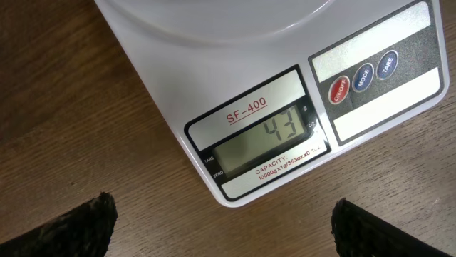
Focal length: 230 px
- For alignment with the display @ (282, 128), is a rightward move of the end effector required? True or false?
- True
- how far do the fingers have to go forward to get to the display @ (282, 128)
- 4 cm along the approach axis.
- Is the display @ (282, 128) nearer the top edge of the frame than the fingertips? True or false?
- True.
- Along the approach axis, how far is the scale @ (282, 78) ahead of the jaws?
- 5 cm forward.
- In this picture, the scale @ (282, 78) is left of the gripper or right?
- The answer is right.
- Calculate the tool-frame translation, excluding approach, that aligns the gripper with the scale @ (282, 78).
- Go 3 cm right and 4 cm up.
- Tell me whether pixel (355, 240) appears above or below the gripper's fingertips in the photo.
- Pixel (355, 240) appears below the gripper's fingertips in the photo.
